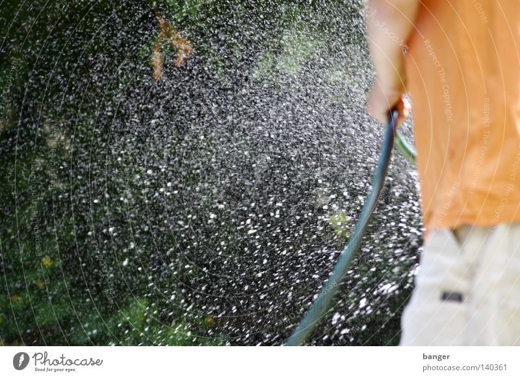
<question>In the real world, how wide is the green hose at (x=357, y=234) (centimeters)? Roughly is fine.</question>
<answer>The green hose at (x=357, y=234): about 2 cm.</answer>
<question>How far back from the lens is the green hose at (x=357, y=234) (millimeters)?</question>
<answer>Around 1629 mm.</answer>
